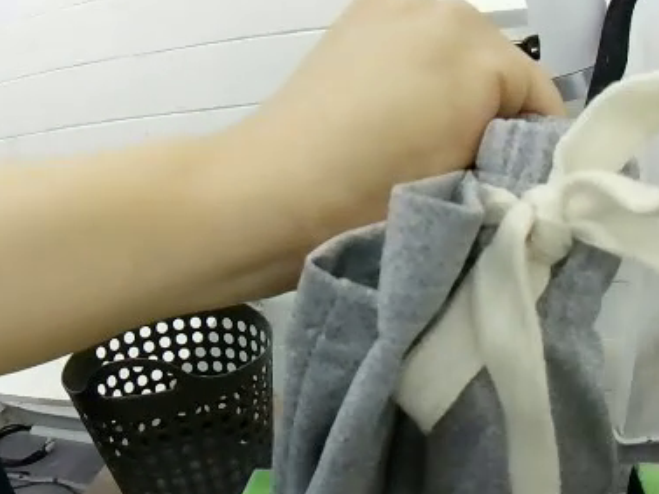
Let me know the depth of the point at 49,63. 6.2 feet
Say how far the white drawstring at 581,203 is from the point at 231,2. 5.9 feet
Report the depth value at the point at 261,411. 2.2 feet
